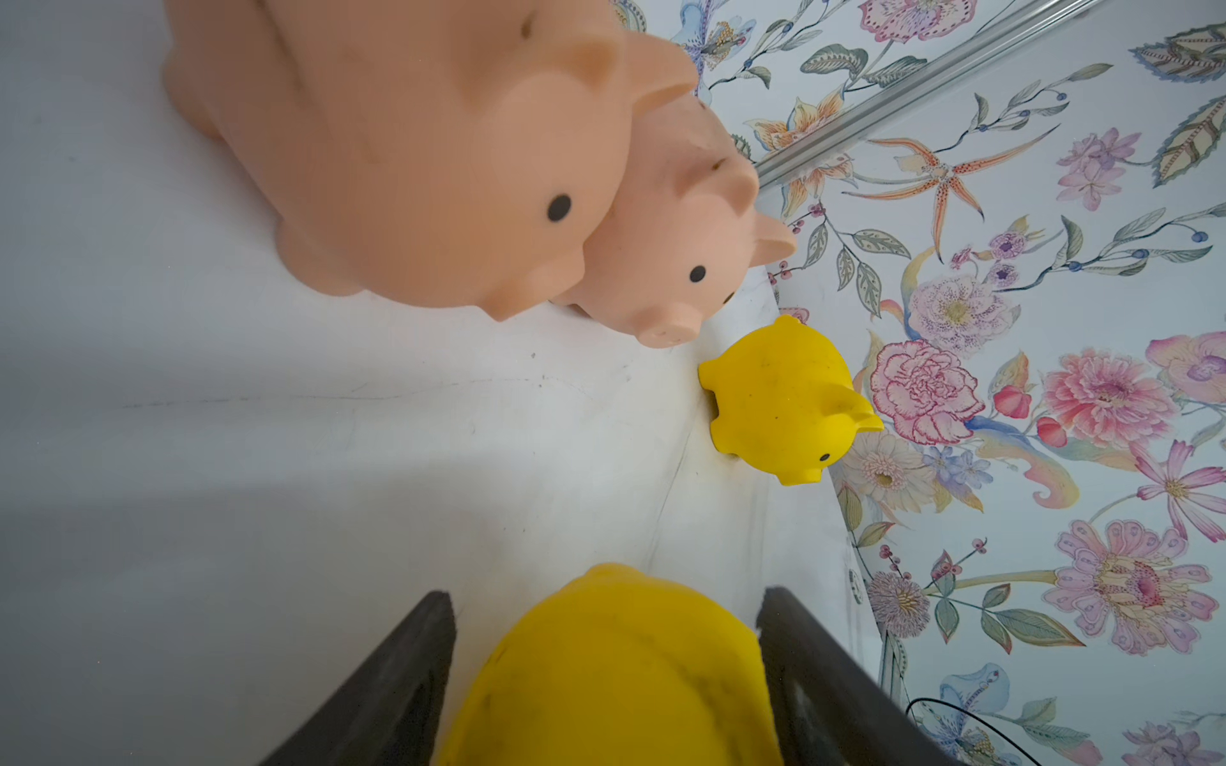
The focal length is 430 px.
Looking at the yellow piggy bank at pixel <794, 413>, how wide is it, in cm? 10.9 cm
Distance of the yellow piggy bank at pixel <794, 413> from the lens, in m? 0.296 m
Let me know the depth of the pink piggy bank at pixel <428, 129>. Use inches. 3.2 in
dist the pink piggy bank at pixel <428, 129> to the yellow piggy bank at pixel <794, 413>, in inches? 10.9 in
